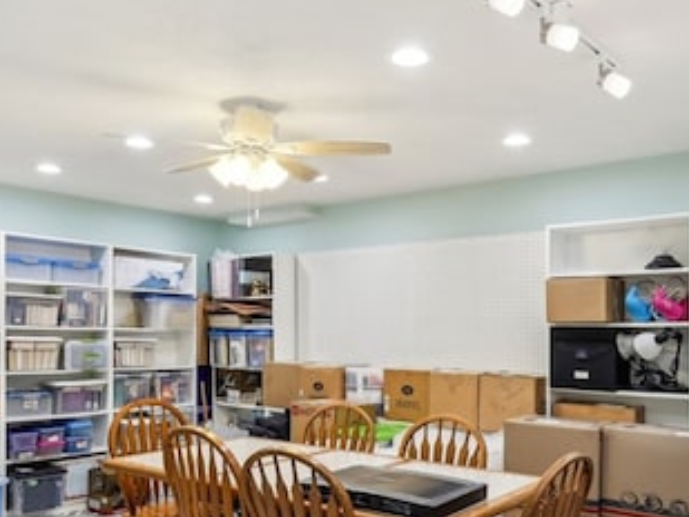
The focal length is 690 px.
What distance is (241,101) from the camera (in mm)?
3255

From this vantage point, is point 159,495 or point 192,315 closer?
point 159,495

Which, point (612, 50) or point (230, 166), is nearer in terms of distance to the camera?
point (612, 50)

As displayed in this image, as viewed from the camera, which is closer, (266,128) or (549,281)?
(266,128)

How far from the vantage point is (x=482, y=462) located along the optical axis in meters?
3.11

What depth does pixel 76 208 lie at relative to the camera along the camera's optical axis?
5.62 m

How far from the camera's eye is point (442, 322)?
491 cm

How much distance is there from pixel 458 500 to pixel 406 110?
6.23 feet

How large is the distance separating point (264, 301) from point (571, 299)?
9.64ft

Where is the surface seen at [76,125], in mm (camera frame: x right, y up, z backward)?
(-1374, 663, -3678)

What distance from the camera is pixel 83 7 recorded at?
7.76ft

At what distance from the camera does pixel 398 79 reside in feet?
9.78

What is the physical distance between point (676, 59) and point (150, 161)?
301cm

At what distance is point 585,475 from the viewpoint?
2.24m

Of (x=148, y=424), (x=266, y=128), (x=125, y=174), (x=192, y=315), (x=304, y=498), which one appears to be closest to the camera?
(x=304, y=498)

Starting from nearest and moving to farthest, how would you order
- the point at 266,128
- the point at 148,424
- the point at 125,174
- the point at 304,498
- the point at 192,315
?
the point at 304,498
the point at 266,128
the point at 148,424
the point at 125,174
the point at 192,315

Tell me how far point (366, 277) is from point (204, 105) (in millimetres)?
2410

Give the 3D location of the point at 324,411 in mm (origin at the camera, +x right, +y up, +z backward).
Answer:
(-106, -826, -3608)

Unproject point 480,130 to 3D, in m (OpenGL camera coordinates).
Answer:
(0.71, 0.65, -3.68)

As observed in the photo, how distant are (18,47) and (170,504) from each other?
2164 millimetres

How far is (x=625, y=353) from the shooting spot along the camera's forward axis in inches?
152

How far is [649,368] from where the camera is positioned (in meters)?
3.84

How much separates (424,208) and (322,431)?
2129mm
